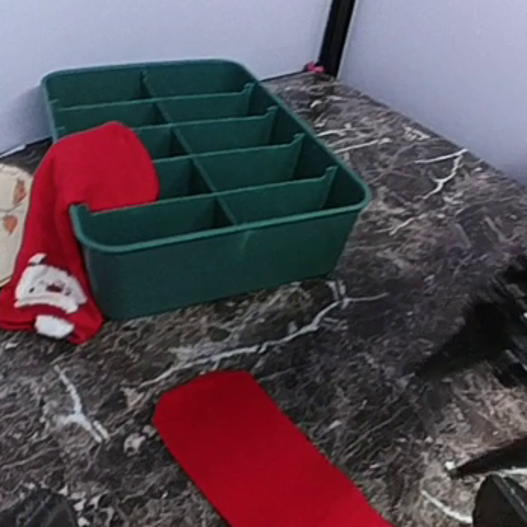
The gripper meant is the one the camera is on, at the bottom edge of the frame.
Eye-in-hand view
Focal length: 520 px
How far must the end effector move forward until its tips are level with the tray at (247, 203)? 0.344 m
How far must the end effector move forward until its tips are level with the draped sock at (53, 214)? 0.285 m
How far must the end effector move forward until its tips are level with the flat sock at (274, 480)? 0.154 m
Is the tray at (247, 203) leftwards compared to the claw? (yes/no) yes
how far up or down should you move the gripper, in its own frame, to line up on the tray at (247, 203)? 0.060 m down
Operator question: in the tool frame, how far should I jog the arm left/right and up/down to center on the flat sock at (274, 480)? 0.004 m right, 0.173 m down
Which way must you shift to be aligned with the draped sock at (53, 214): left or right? left
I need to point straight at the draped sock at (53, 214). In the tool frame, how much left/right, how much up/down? 0.161 m left, 0.046 m down
